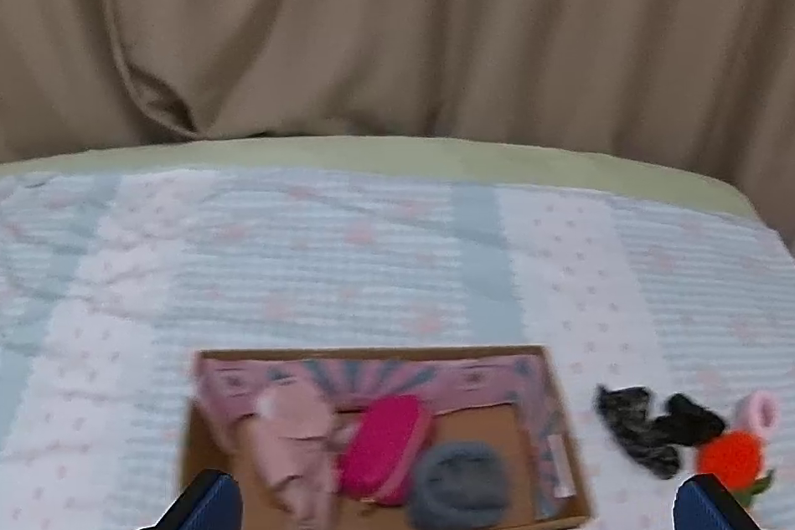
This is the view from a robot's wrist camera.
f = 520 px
Between the claim that the magenta pouch is further left than the orange pom-pom toy and the claim that the orange pom-pom toy is further left than the magenta pouch, which is correct, the second claim or the first claim?
a: the first claim
b: the second claim
a: the first claim

Someone behind the camera has a finger on the magenta pouch. Should I tell them to slide it left or right to reach the orange pom-pom toy?
a: right
b: left
a: right

